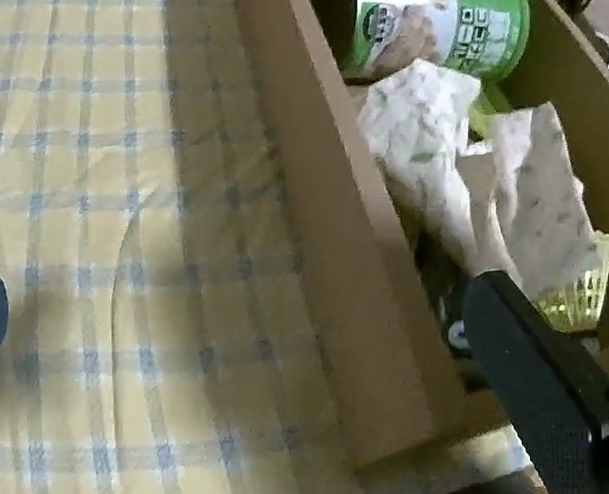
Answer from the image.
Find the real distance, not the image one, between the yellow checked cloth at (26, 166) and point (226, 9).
21.1cm
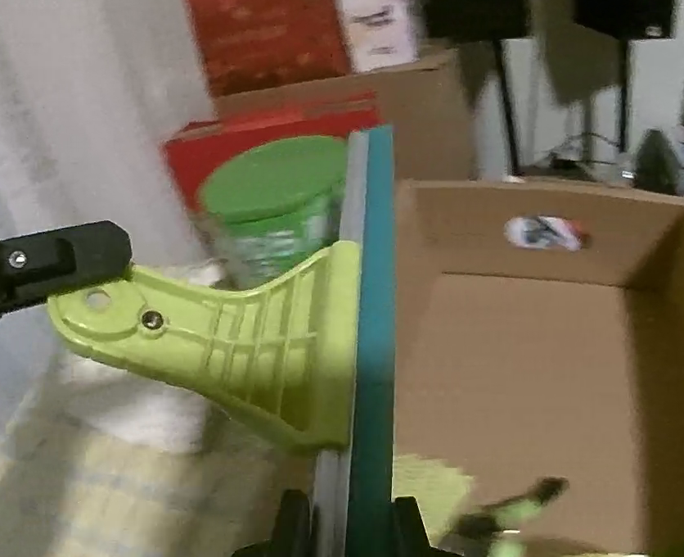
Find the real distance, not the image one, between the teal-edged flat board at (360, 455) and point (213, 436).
24.9cm
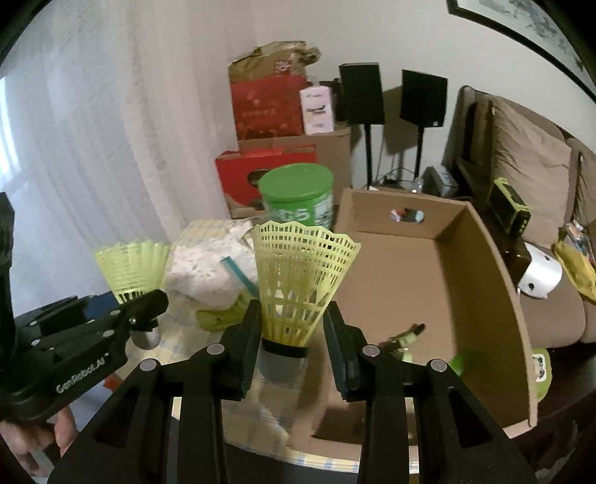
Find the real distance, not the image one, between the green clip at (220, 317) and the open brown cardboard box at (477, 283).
36.8cm
